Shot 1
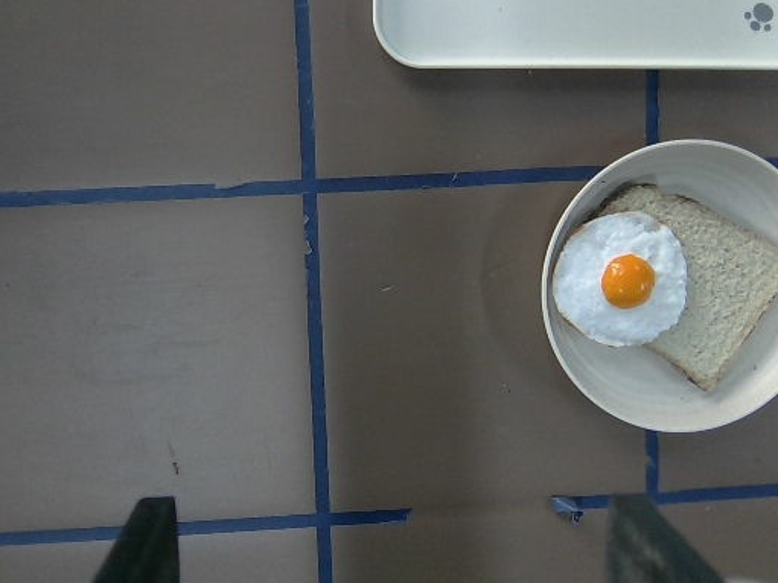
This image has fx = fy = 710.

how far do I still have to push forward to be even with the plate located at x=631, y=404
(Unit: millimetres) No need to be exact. About 324 millimeters.
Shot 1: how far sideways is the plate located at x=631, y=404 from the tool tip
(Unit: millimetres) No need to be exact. Right: 193 millimeters.
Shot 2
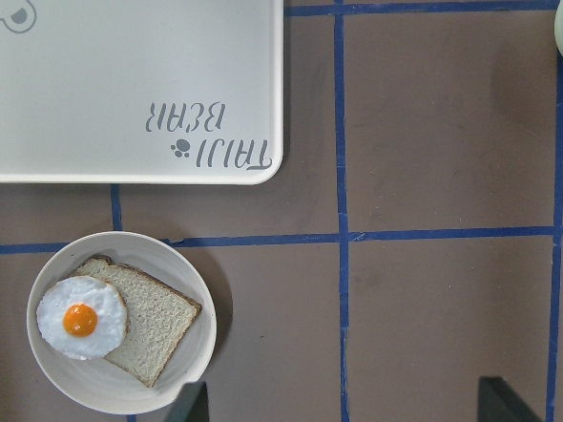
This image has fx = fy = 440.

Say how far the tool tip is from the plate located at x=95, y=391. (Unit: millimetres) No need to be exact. About 422 millimeters.
